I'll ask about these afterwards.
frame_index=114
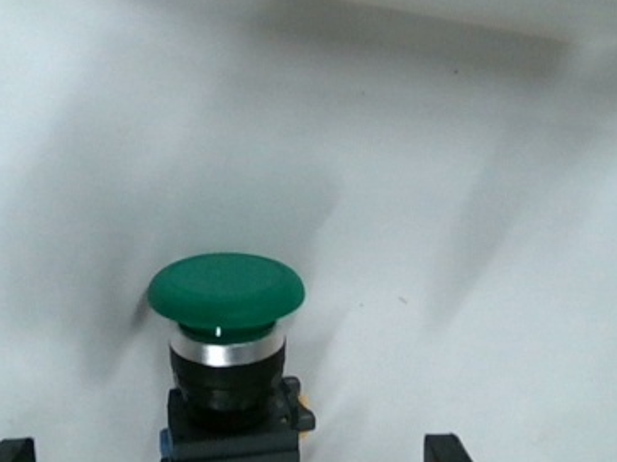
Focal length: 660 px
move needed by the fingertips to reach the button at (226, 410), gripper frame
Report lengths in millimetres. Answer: Left 1 mm; up 10 mm; back 1 mm.
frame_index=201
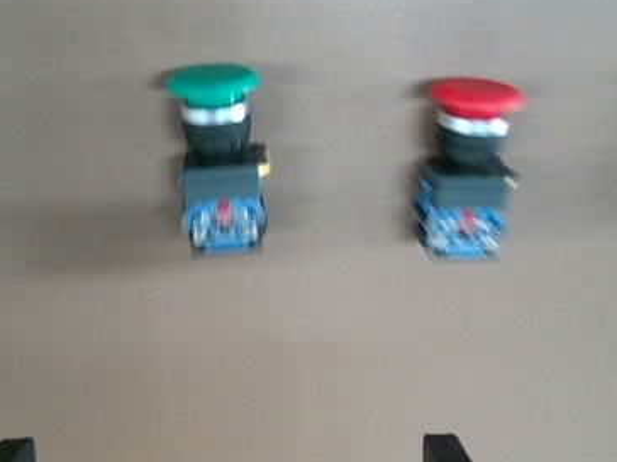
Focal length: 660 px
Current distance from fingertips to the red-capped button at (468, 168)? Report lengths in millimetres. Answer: Roughly 172 mm.
